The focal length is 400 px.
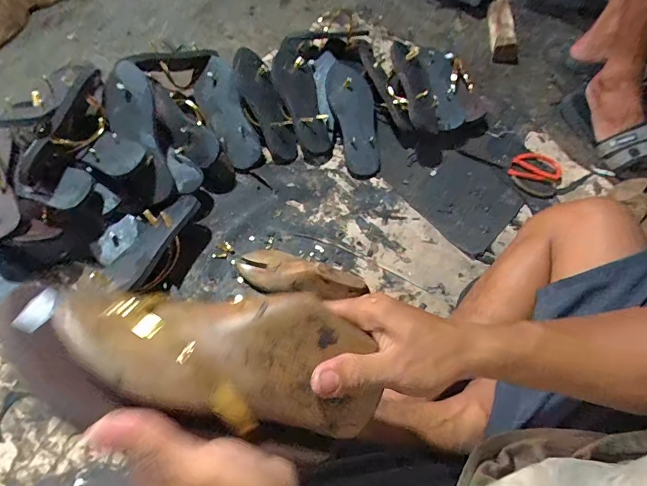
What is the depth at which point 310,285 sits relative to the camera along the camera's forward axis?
0.650 m

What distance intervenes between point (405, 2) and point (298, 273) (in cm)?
90.3

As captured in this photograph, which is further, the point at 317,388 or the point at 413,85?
the point at 413,85

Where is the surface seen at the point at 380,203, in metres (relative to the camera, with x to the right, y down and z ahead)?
(0.111, -0.078, 0.784)

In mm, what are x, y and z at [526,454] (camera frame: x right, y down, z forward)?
(212, 221, 421)

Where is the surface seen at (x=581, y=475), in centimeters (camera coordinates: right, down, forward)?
(19.7, 17.8, 30.8)

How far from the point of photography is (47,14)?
1068mm

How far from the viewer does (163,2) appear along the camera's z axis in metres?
1.151

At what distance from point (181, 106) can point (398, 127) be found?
438 mm

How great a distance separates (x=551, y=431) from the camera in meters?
0.421

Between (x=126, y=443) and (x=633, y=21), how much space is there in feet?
3.235

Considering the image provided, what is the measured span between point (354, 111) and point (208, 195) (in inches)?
13.64

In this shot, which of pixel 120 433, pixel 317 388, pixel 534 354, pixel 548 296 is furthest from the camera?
pixel 548 296

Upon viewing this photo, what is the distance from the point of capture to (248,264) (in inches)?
27.48

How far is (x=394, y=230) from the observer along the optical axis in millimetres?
756

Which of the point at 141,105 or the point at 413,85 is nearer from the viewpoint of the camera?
the point at 141,105

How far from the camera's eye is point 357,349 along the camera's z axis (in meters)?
0.286

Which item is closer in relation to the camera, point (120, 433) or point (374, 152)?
point (120, 433)

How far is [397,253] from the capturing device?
2.440ft

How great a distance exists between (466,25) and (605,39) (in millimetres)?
324

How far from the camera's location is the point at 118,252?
2.210 ft

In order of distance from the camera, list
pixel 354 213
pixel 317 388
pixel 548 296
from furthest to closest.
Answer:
pixel 354 213 → pixel 548 296 → pixel 317 388

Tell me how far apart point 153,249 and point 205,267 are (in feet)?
0.304
